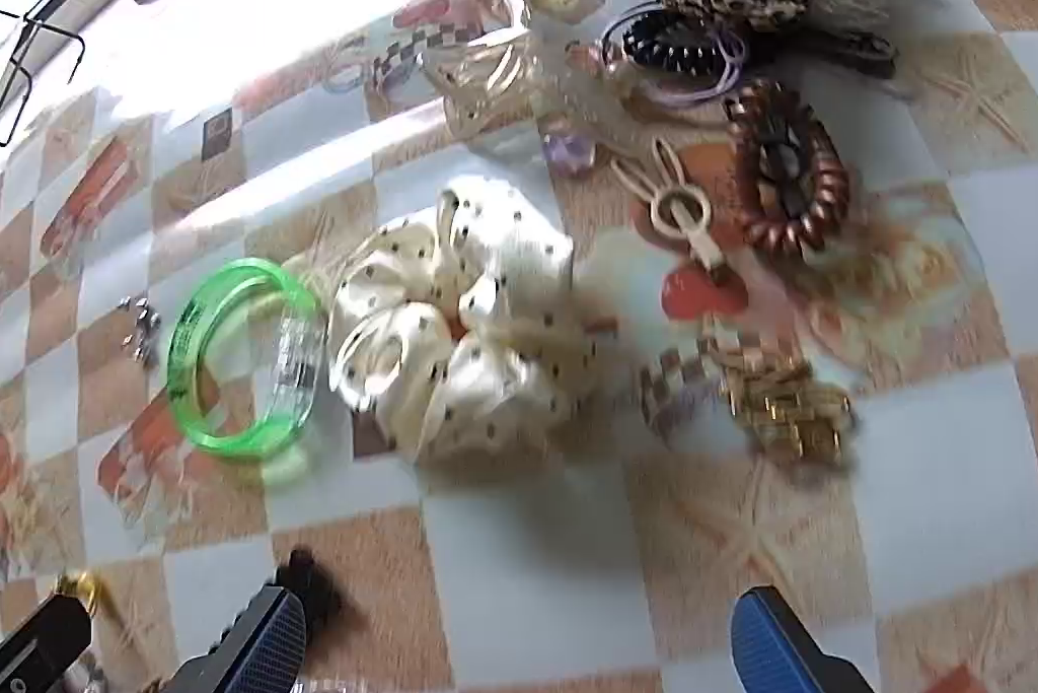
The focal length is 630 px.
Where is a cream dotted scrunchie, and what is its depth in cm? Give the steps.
Pixel: (456, 331)
Endpoints: (377, 424), (557, 232)
Size in pixels = √((557 − 377)² + (424 − 232)²) = 263 px
True size ≈ 7.3 cm
Depth = focal length × true size / size in pixels = 630 × 7.3 / 263 = 17.5 cm
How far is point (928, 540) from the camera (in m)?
0.155
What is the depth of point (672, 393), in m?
0.185
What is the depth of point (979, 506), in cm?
15.0
